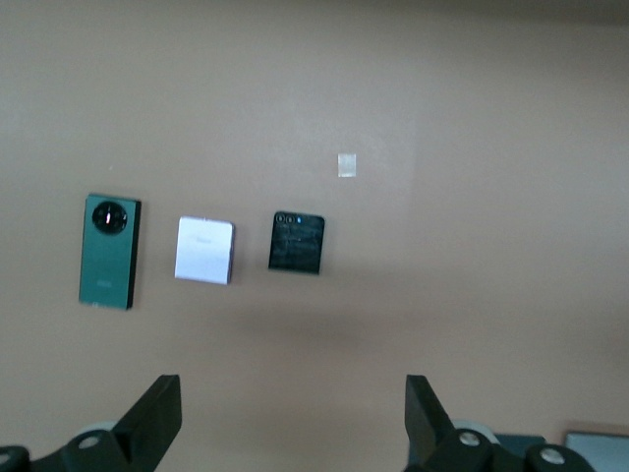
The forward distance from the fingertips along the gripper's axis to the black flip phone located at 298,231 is 36.8cm.
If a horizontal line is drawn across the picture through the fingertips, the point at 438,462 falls below it.
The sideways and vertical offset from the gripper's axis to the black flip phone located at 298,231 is 1.7cm left and 4.2cm up.
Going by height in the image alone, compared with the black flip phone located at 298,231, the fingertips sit lower.
